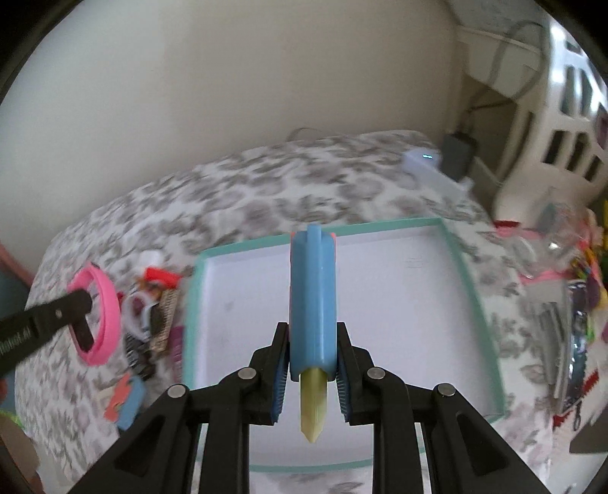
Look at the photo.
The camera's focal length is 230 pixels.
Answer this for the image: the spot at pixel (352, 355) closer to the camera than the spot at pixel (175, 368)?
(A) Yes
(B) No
(A)
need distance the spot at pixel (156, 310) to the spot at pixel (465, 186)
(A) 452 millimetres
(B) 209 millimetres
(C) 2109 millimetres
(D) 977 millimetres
(A)
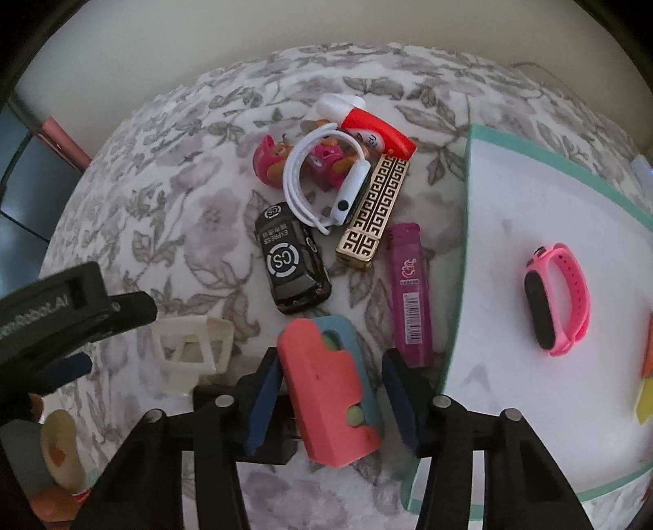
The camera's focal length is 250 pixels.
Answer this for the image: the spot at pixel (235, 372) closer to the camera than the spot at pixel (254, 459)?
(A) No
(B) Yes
(A)
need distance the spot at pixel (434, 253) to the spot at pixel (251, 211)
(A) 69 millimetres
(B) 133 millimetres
(B)
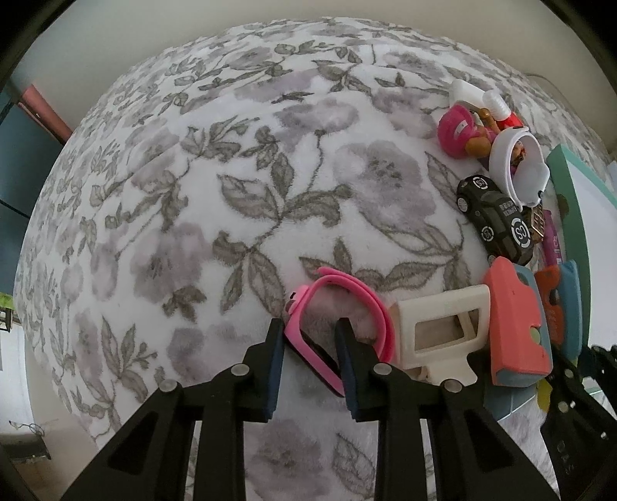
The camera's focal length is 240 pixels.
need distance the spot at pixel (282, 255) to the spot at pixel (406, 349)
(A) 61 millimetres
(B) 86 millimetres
(B)
